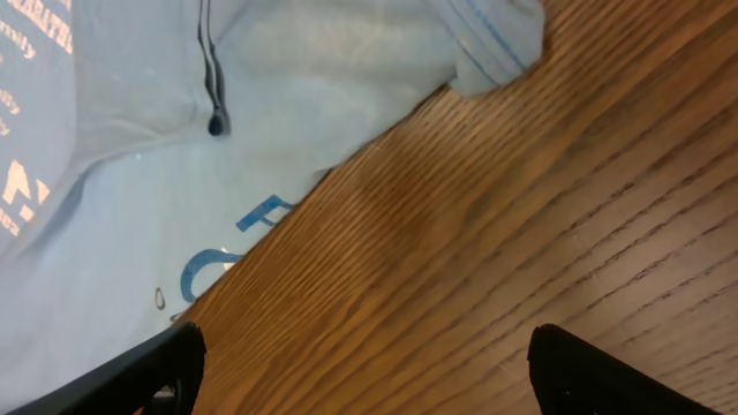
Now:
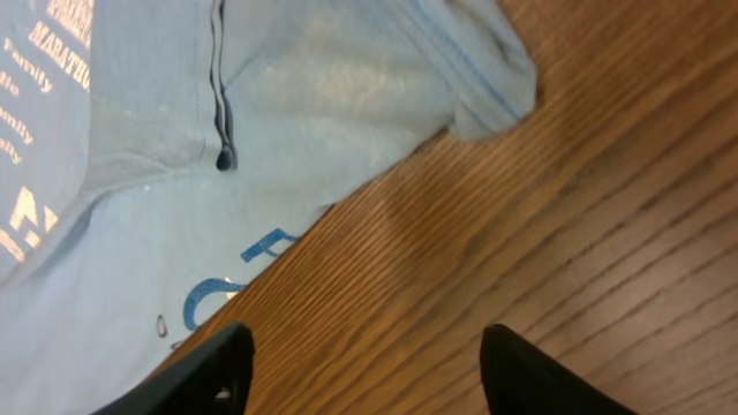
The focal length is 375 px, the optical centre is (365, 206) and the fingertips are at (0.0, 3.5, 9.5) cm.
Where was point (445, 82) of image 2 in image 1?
[446, 27]
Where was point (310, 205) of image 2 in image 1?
[306, 170]
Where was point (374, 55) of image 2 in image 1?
[370, 3]
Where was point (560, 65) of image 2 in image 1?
[571, 10]
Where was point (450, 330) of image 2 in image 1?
[451, 298]
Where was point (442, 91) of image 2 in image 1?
[442, 38]
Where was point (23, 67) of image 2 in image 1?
[4, 32]
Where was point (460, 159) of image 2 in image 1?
[462, 118]
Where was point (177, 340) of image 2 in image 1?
[176, 312]
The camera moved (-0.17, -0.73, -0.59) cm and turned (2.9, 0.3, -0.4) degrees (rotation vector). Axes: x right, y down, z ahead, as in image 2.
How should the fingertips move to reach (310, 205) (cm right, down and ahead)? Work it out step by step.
In image 1: (306, 170)
Lens distortion: small, but the parallax is too slight for a reliable depth
Depth ≈ 17.5 cm
Right of the camera = (x - centre x) × depth / focal length = (310 - 365) × 17.5 / 375 = -2.6 cm
Down from the camera = (y - centre y) × depth / focal length = (205 - 206) × 17.5 / 375 = 0.0 cm
Offset = (right, down, depth) - fingertips = (-2.6, 0.0, 17.5) - (0.0, 3.5, 9.5) = (-2.6, -3.5, 8.0) cm
If I closed now, would that point be between the fingertips? no
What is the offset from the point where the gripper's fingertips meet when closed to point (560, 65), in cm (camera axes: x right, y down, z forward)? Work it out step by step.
In image 1: (571, 10)
Lens distortion: small
Corrected for the turn = (571, 10) rotated by (-2.9, -0.3, 0.4) degrees = (565, 35)
Shift in y = 35 - 65 = -30 px
Pixels from centre = 35 - 206 = -171 px
Depth = (focal length × move down - pixels from centre × move ahead) / shift = (375 × (-0.73) - (-171) × (-0.59)) / (-30) = (-273.75 - 100.89) / (-30) = -374.64 / (-30) = 12.5 cm
Right of the camera = (x - centre x) × depth / focal length = (560 - 365) × 12.5 / 375 = 6.5 cm
Down from the camera = (y - centre y) × depth / focal length = (65 - 206) × 12.5 / 375 = -4.7 cm
Offset = (right, down, depth) - fingertips = (6.5, -4.7, 12.5) - (0.0, 3.5, 9.5) = (6.5, -8.2, 3.0) cm
If I closed now, would that point be between the fingertips? no
